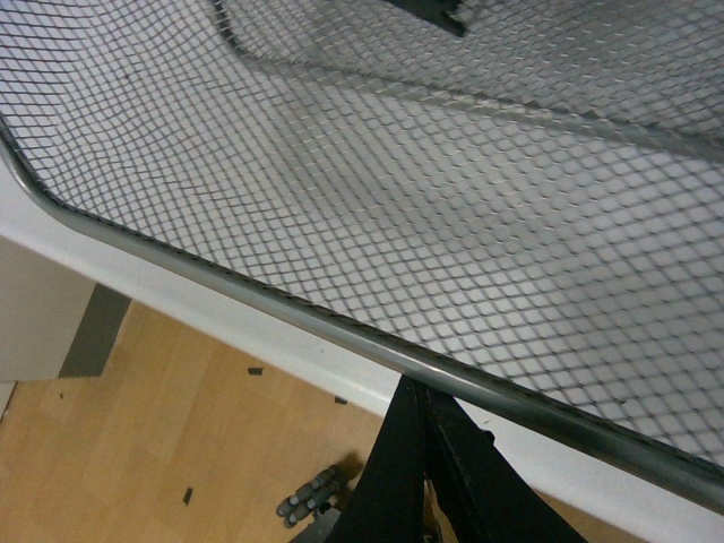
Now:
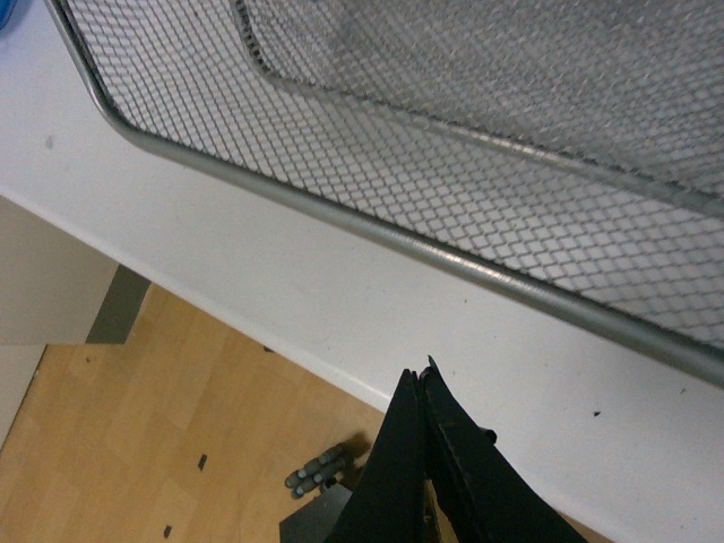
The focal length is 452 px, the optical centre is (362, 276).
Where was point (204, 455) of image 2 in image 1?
[189, 488]
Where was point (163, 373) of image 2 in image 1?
[143, 404]
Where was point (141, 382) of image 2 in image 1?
[120, 415]
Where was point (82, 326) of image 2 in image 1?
[53, 359]
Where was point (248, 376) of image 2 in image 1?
[233, 401]
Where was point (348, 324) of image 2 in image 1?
hidden
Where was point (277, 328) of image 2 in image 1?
[265, 333]
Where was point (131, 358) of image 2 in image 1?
[108, 390]
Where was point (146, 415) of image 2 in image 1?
[126, 450]
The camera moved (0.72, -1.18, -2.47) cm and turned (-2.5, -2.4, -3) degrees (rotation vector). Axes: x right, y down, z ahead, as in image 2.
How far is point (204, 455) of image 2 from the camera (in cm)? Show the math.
Match in image 1: (189, 488)
Lens distortion: small
Corrected for the turn = (189, 488) rotated by (2.5, 2.4, 3) degrees = (203, 453)
Parallax in y = 453 - 455 = -2 px, too small to triangulate
Depth ≈ 109.8 cm
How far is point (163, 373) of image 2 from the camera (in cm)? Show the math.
Match in image 1: (143, 404)
Lens distortion: small
Corrected for the turn = (143, 404) rotated by (2.5, 2.4, 3) degrees = (162, 370)
Parallax in y = 370 - 373 = -3 px, too small to triangulate
Depth ≈ 116.8 cm
